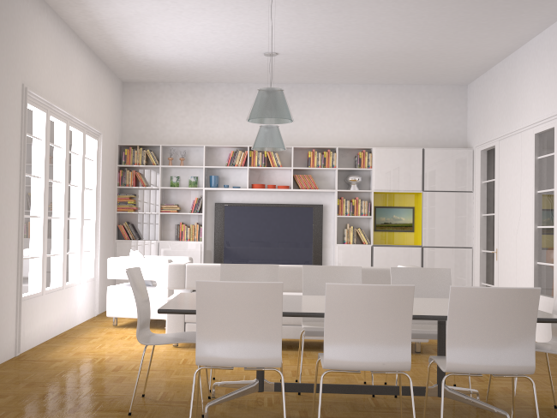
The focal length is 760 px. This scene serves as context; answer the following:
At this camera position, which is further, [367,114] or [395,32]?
[367,114]

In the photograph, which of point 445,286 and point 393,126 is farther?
point 393,126

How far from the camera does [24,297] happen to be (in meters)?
7.11

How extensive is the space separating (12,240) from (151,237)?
16.5ft

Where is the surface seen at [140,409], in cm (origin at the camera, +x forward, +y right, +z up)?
(501, -91, -133)

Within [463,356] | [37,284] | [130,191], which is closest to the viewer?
[463,356]

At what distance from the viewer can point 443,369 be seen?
425cm

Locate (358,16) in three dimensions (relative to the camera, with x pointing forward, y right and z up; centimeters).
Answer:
(817, 85, 205)

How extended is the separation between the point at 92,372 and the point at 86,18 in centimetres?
403

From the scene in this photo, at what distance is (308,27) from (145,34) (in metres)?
1.95

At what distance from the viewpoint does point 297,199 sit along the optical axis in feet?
38.6

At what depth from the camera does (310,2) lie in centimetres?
768

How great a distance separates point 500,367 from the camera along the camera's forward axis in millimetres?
4155

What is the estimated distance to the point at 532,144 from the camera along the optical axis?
29.7 ft

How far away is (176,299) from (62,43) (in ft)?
14.3

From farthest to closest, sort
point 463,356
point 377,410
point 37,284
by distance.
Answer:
1. point 37,284
2. point 377,410
3. point 463,356

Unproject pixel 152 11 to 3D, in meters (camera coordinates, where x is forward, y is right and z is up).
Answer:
(7.97, -1.34, 2.09)

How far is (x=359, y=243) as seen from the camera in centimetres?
1177

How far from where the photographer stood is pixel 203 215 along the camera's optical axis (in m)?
11.5

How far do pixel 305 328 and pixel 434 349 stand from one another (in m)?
2.81

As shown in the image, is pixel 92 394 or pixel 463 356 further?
pixel 92 394

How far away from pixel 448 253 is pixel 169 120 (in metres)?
4.72

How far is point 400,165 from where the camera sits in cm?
1151
